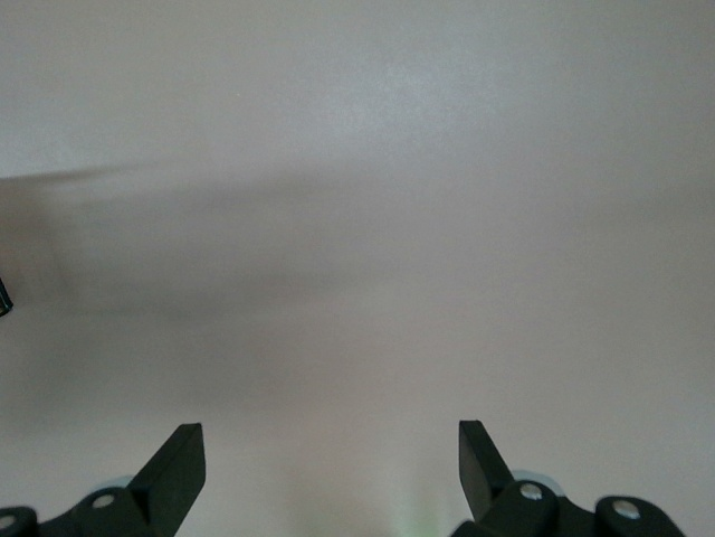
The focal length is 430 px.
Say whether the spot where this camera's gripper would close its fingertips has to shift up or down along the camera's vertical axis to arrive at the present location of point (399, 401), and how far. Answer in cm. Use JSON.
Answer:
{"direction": "down", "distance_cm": 12.4}

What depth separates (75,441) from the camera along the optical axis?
0.597 meters

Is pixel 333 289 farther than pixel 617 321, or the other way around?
pixel 617 321

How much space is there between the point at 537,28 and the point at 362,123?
223 millimetres

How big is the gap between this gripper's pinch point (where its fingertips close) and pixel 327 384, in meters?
0.441

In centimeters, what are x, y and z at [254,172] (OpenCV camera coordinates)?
(-12.5, -11.5, 50.8)

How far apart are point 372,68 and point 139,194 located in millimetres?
308

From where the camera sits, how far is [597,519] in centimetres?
9.7

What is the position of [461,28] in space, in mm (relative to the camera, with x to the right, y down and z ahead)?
(113, -268, 477)

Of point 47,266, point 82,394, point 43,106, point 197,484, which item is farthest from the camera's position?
point 82,394

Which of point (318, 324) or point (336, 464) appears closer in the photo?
point (318, 324)

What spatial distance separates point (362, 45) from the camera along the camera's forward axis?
0.476 meters

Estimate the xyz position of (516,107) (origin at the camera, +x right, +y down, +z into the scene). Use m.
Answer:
(0.183, -0.190, 0.504)

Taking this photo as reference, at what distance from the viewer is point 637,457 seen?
0.659 metres

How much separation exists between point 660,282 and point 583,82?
11.30 inches

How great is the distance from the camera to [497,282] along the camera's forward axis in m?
0.565

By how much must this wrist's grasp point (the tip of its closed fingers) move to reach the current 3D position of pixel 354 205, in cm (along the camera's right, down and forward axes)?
(0.4, -13.8, 36.2)

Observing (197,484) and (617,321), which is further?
(617,321)

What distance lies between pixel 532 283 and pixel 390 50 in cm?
33.7

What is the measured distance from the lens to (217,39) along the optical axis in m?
0.466

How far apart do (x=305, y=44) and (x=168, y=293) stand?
34.0 centimetres

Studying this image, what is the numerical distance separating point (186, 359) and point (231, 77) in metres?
0.356

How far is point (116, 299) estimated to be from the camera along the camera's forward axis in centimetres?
54.2

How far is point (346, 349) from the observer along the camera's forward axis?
57.9 cm

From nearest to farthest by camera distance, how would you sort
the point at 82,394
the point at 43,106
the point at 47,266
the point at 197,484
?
the point at 197,484 → the point at 43,106 → the point at 47,266 → the point at 82,394

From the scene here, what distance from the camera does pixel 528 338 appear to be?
0.590 meters

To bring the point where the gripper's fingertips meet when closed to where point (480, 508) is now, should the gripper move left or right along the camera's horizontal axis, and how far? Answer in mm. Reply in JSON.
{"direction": "right", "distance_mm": 46}
